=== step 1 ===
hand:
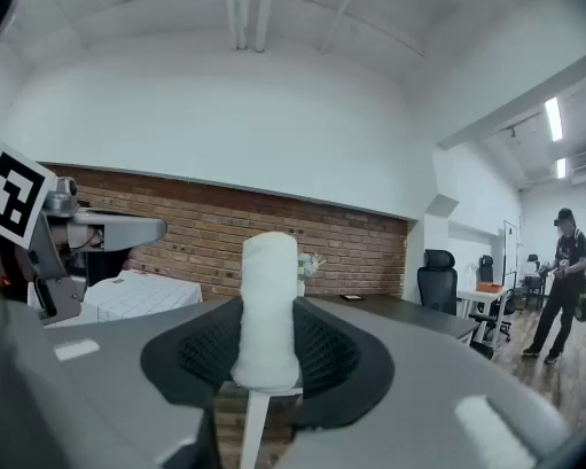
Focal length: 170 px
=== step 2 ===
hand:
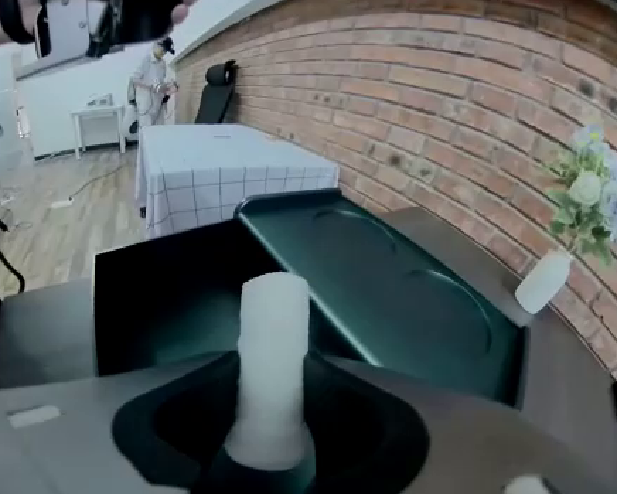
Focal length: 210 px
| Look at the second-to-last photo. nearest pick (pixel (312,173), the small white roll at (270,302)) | the small white roll at (270,302) |
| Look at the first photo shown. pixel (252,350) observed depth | 9.1 cm |
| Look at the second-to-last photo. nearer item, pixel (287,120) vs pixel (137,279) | pixel (137,279) |
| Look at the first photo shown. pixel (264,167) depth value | 102.5 cm |
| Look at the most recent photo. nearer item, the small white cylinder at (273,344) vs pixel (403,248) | the small white cylinder at (273,344) |
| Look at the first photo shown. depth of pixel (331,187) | 114.6 cm |
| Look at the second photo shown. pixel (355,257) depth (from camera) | 16.4 cm |
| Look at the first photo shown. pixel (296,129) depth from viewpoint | 109.2 cm |
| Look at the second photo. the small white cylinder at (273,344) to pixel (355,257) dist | 9.5 cm |
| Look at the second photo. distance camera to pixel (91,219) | 111.4 cm |
